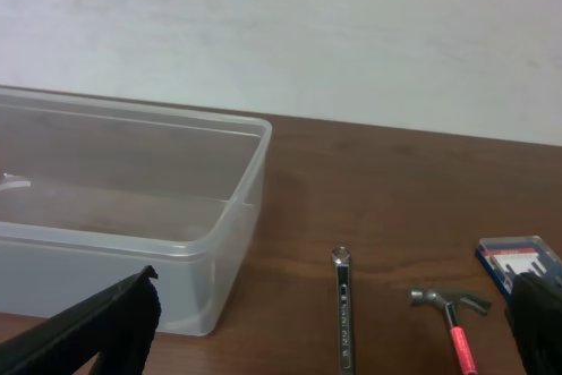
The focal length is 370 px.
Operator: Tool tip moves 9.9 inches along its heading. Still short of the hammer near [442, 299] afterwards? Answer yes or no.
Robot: No.
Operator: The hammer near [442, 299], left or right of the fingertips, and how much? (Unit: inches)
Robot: To be in line with the hammer near [442, 299], the fingertips should slide 3.6 inches to the right.
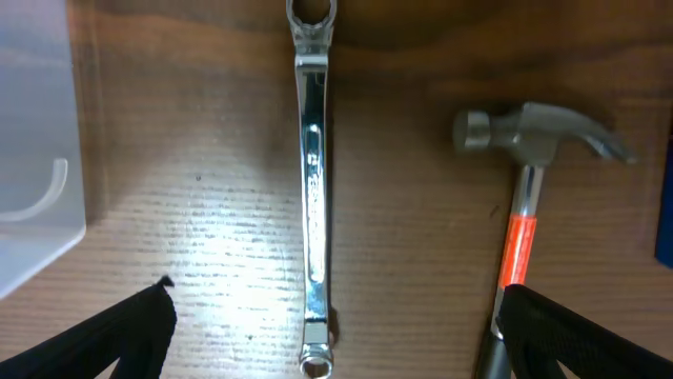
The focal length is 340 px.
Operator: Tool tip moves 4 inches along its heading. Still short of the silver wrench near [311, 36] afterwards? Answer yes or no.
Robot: No.
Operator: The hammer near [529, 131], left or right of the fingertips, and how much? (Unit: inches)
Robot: To be in line with the hammer near [529, 131], the fingertips should slide 2.8 inches to the right.
